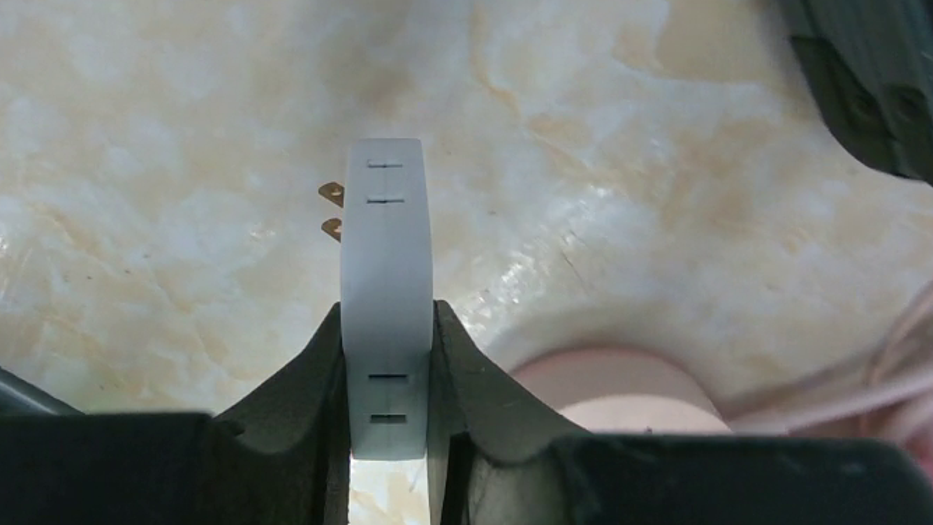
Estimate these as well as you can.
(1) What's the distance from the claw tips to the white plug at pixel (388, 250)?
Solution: 4.6 centimetres in a straight line.
